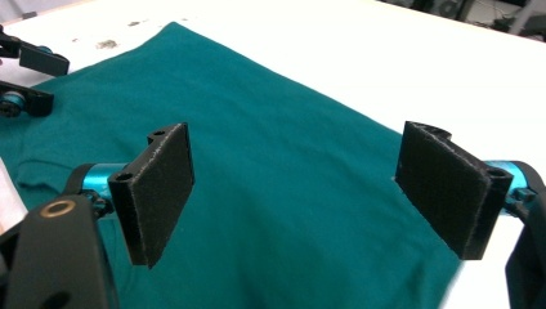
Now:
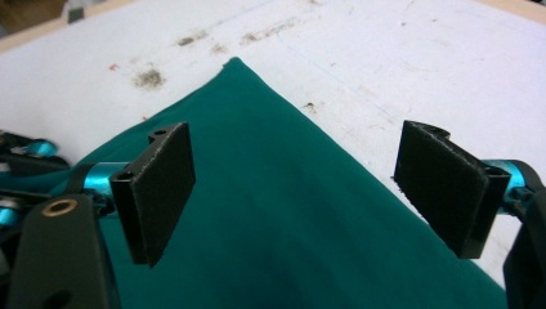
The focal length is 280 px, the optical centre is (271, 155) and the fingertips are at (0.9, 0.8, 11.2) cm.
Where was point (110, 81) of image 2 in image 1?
[75, 48]
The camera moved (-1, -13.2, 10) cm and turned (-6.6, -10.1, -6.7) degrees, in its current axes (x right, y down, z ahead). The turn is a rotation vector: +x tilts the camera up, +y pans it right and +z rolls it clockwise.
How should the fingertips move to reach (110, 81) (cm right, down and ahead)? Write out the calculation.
Same point in image 1: (75, 48)
Lens distortion: small
Without the rotation = (75, 48) rotated by (6.6, 10.1, 6.7) degrees = (147, 3)
Shift in y = 3 - 81 = -78 px
Pixels from centre = 3 - 155 = -152 px
Depth = (focal length × move down - pixels from centre × move ahead) / shift = (280 × (-13.2) - (-152) × 10) / (-78) = (-3696 - (-1520)) / (-78) = -2176 / (-78) = 27.9 cm
Right of the camera ≈ -16.3 cm
Down from the camera ≈ -7.4 cm
Offset = (right, down, depth) - fingertips = (-16.3, -7.4, 27.9) - (0.9, 0.8, 11.2) = (-17.2, -8.2, 16.7) cm
Between the fingers? no
